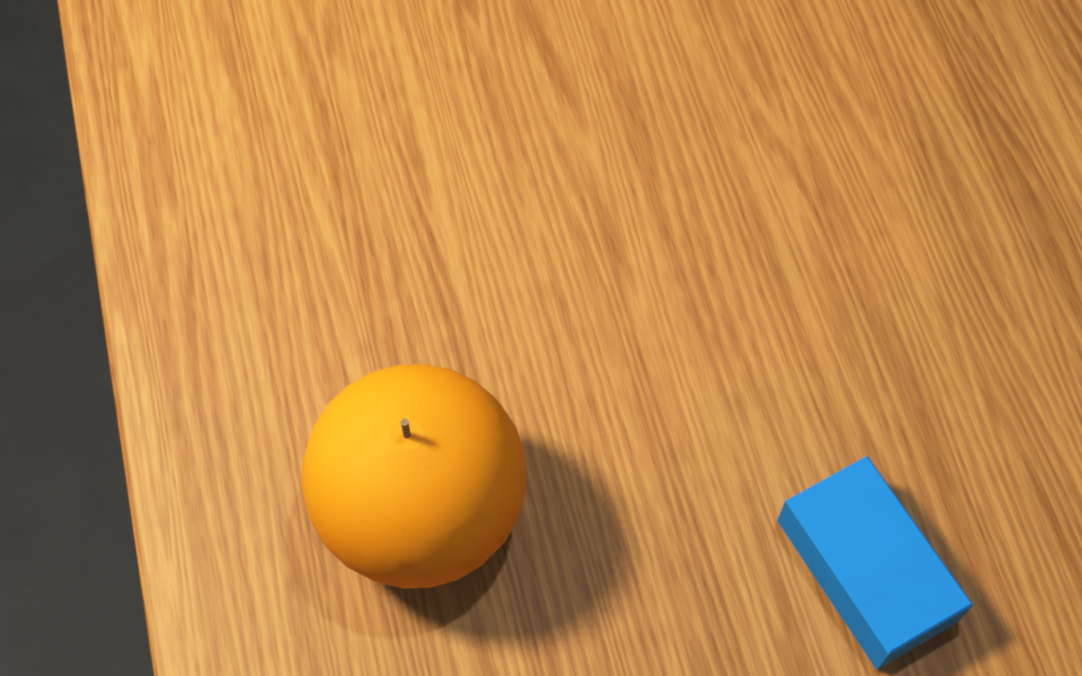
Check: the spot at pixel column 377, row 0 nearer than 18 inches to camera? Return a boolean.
False
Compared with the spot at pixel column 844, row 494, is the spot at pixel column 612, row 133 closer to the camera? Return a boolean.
False
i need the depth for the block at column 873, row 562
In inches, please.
20.2
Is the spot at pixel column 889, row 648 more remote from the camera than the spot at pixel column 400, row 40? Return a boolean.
False
